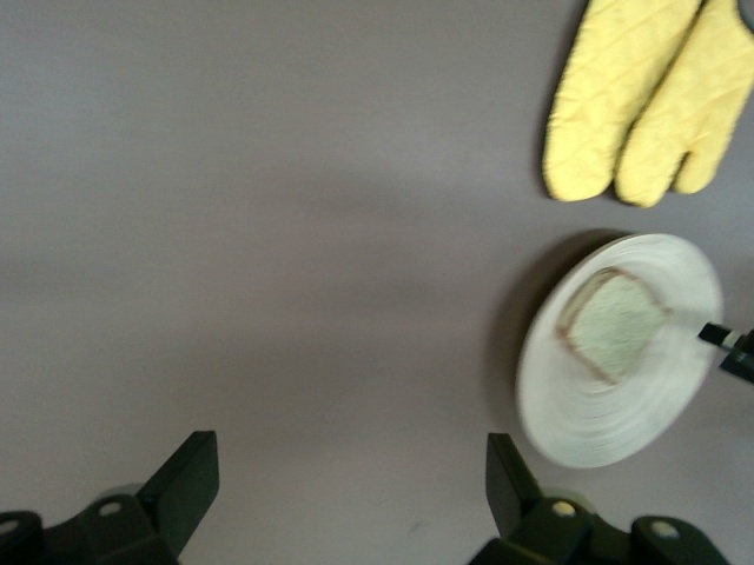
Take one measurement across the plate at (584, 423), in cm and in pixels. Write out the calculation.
Real size: about 30.4 cm
Opposite edges: (540, 451), (697, 247)
Apparent size = sqrt((697 - 540)^2 + (451 - 247)^2) = 257 px
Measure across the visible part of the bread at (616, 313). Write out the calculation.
Real size: about 11.6 cm
Opposite edges: (580, 358), (643, 282)
Apparent size = sqrt((643 - 580)^2 + (358 - 282)^2) = 99 px
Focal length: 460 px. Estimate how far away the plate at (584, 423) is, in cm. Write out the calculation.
Depth = focal length * real size / apparent size = 460 * 30.4 / 257 = 54.4 cm
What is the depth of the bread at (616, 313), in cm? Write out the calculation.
Depth = focal length * real size / apparent size = 460 * 11.6 / 99 = 53.9 cm
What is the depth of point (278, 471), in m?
0.47
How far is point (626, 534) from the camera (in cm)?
10.3
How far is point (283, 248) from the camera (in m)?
0.41
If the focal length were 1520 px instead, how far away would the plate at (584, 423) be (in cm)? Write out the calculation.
Depth = focal length * real size / apparent size = 1520 * 30.4 / 257 = 179.8 cm
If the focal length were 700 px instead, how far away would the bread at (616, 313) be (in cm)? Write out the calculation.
Depth = focal length * real size / apparent size = 700 * 11.6 / 99 = 82.0 cm
